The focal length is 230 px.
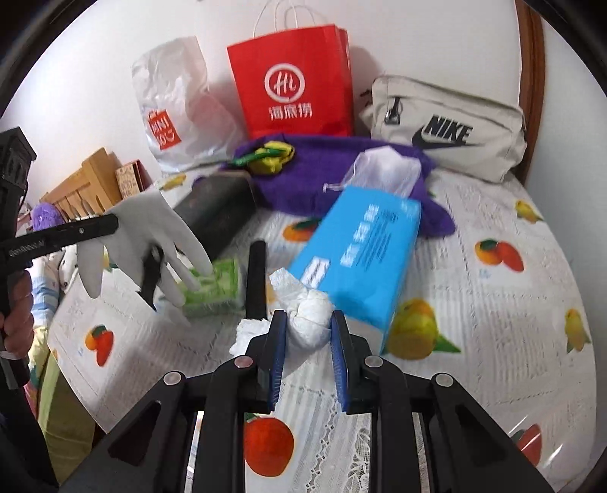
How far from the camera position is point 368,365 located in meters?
0.076

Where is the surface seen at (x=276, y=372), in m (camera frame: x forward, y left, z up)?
(0.080, 0.012, -0.043)

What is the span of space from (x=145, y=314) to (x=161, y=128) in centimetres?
40.4

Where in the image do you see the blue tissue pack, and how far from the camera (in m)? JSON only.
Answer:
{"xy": [360, 254], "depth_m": 0.179}

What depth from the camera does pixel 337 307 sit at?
0.155 meters

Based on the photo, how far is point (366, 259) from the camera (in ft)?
0.574

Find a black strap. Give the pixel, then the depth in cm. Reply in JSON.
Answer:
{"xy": [256, 281], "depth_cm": 24.4}

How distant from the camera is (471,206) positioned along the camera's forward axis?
29.2 cm

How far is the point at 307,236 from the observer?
0.287 meters

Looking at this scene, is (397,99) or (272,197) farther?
(397,99)

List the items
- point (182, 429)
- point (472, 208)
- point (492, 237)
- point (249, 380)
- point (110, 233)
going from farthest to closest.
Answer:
1. point (472, 208)
2. point (492, 237)
3. point (110, 233)
4. point (249, 380)
5. point (182, 429)

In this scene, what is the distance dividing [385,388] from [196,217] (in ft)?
0.821

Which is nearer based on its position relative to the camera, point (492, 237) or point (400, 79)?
point (492, 237)

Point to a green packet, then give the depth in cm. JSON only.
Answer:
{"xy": [216, 292], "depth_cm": 21.7}

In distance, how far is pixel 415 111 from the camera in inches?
13.21

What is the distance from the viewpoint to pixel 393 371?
72 mm

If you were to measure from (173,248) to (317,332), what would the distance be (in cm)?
16.1

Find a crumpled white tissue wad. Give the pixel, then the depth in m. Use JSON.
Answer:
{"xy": [309, 321], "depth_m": 0.109}

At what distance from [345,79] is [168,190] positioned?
446 mm

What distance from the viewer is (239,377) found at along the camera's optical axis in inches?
2.71

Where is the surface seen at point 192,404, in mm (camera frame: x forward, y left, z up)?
(61, 40, -51)
